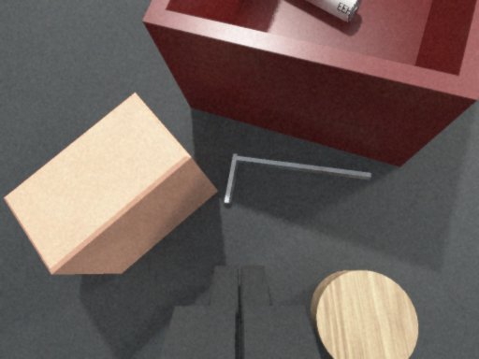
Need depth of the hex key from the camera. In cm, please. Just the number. 17.7
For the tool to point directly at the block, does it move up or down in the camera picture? up
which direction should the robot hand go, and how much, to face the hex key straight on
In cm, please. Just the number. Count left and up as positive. [-2.4, 5.2]
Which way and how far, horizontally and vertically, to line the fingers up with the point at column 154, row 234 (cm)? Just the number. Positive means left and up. [4.1, 2.2]
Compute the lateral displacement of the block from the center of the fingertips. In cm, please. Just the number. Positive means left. 4.8
